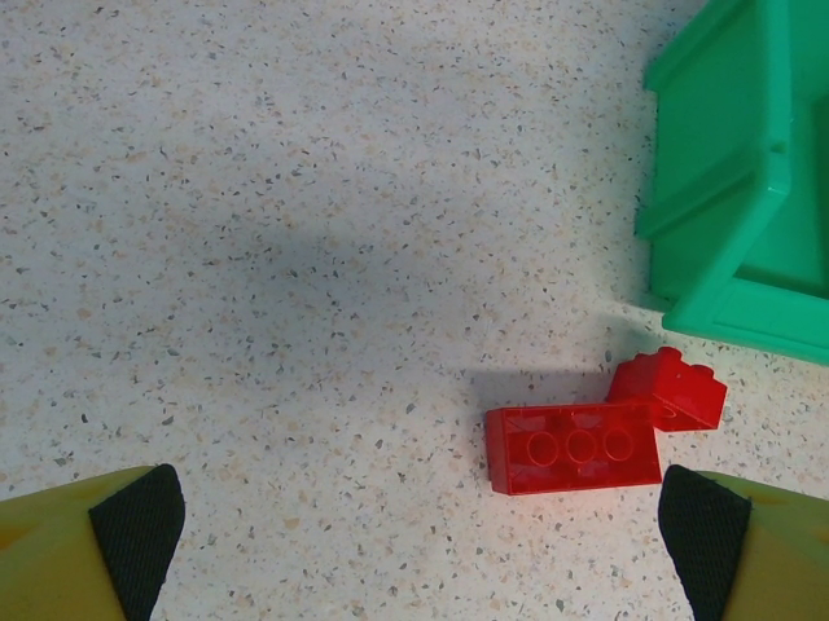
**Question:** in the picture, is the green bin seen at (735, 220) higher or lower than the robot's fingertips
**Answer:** higher

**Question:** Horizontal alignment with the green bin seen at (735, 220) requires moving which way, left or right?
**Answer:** right

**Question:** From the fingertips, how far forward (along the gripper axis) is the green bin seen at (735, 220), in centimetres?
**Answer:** 11.4 cm

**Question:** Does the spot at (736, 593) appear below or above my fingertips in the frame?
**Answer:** below

